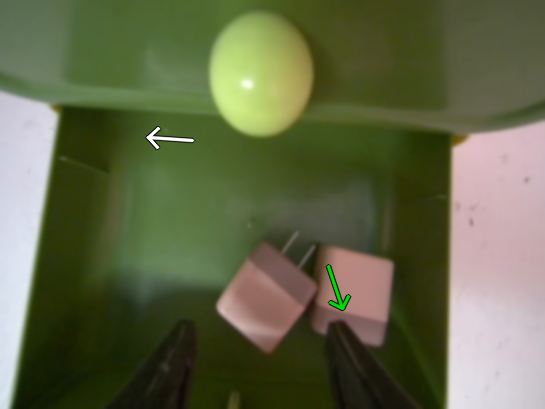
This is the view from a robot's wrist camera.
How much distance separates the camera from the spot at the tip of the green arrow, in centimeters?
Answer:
12.7 cm.
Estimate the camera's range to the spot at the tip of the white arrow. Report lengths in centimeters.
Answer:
15.4 cm.
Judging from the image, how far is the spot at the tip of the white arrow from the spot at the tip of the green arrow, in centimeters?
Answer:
15.8 cm.
